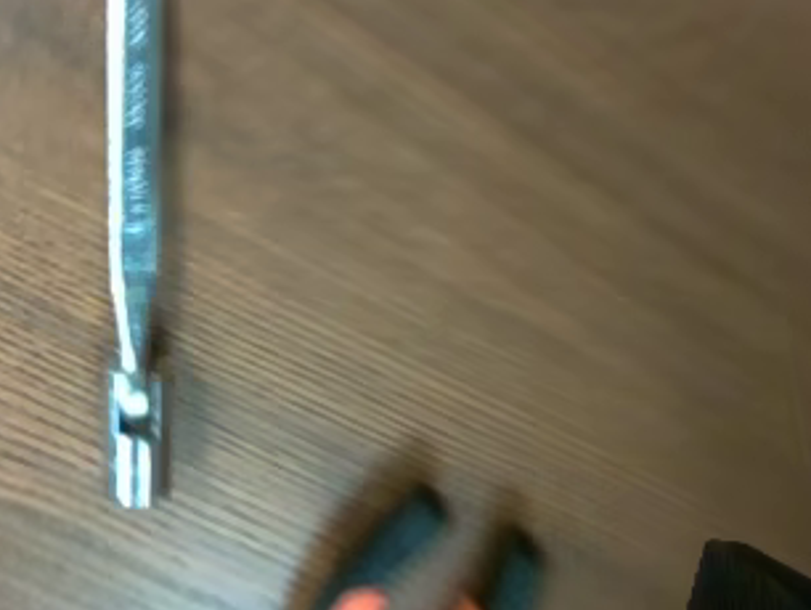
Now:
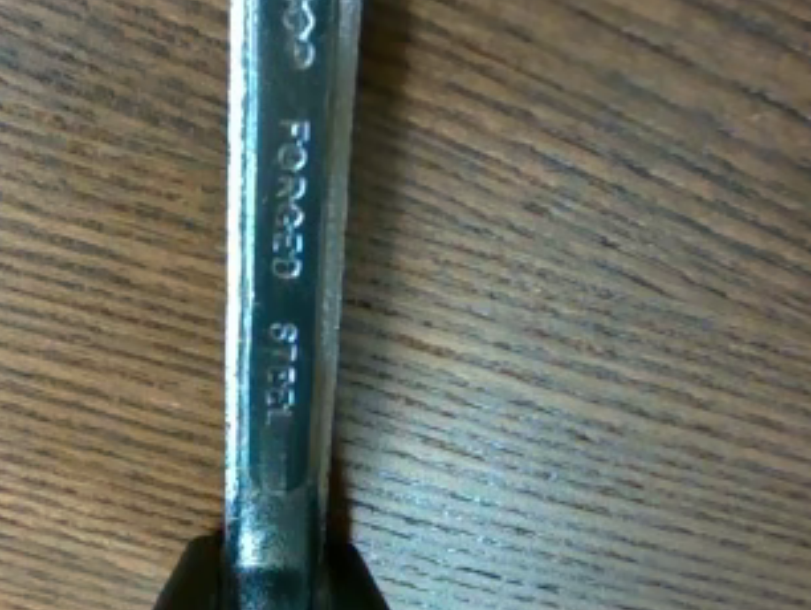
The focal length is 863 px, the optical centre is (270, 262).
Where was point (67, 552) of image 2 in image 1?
[44, 301]
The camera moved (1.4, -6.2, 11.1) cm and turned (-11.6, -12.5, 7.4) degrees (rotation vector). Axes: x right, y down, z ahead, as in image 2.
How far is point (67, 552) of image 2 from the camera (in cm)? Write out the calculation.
Match in image 1: (44, 301)
Lens distortion: small
With the camera's turn undone = (44, 301) rotated by (11.6, 12.5, -7.4) degrees = (232, 143)
Parallax in y = 143 − 552 = -409 px
Pixels from centre = 143 − 262 = -119 px
Depth = (focal length × move down − pixels from centre × move ahead) ÷ parallax = (863 × (-6.2) − (-119) × 11.1) ÷ (-409) = (-5350.6 − (-1320.9)) ÷ (-409) = -4029.7 ÷ (-409) = 9.9 cm
